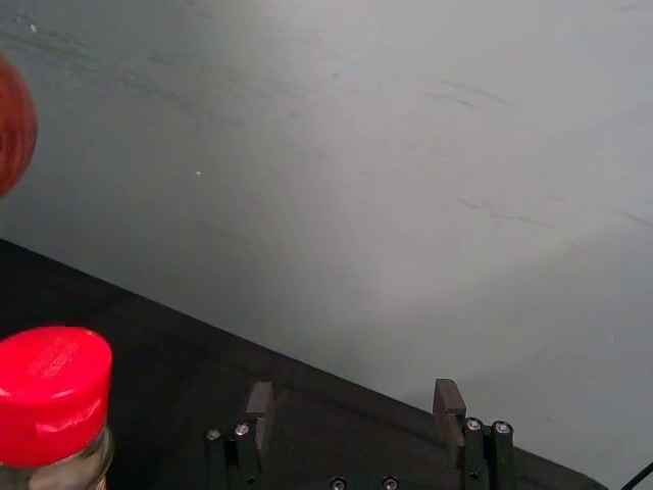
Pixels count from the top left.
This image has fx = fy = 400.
If you measured from the camera, would point 637,187 or point 158,273 be closer?

point 637,187

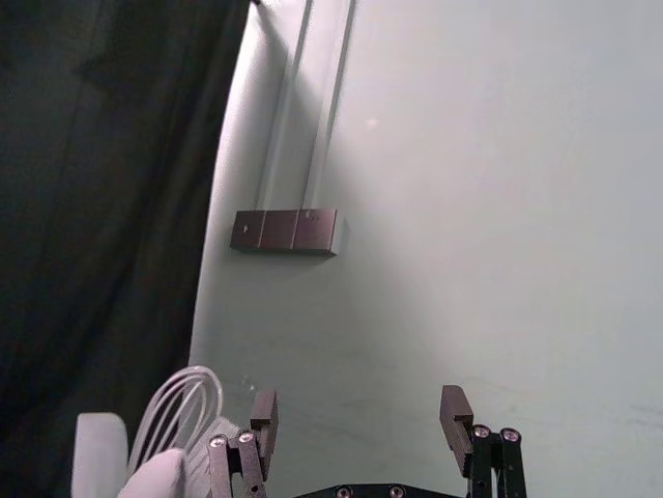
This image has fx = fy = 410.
If you measured from the camera, would point 442,80 or point 601,379 be closer?

point 601,379

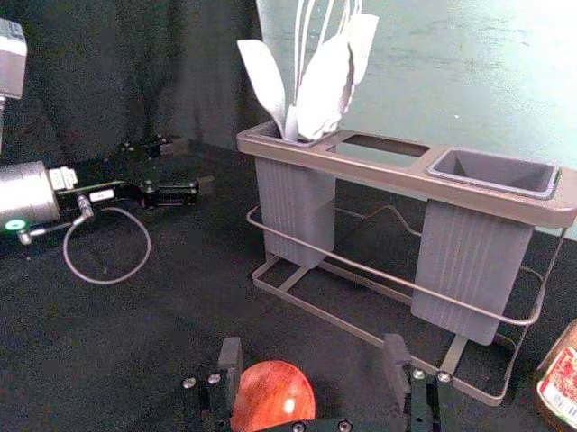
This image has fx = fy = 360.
If you measured from the camera, would point 304,253 or point 183,199 be closer?

point 304,253

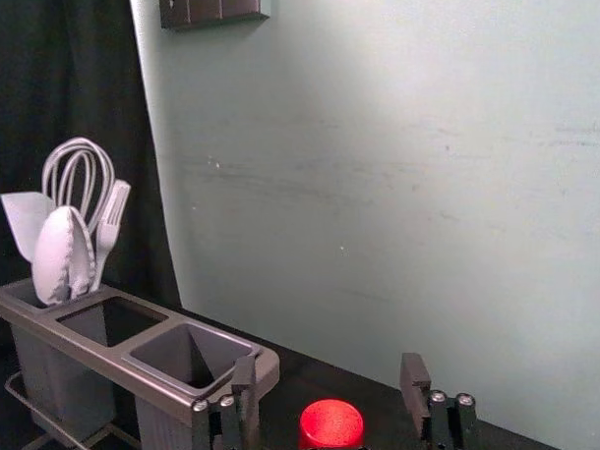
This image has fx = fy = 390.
If you measured from the camera, would point 592,209 or point 546,434 be closer?

point 592,209

